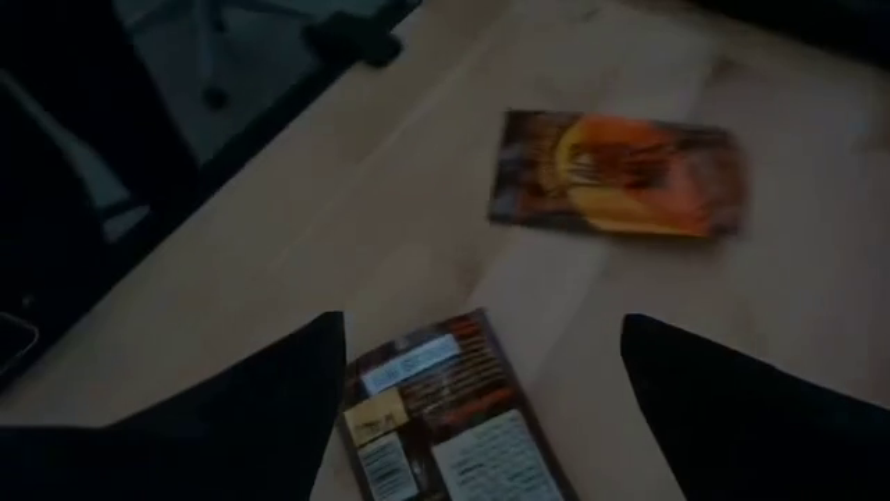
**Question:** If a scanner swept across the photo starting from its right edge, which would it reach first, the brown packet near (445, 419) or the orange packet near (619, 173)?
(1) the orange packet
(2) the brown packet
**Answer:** 1

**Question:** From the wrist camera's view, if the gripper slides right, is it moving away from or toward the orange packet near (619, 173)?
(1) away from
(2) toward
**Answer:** 2

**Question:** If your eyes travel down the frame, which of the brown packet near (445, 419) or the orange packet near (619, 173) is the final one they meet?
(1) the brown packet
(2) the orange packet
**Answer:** 1

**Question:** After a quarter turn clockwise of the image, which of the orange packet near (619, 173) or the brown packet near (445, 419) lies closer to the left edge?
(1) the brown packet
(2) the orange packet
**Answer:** 1

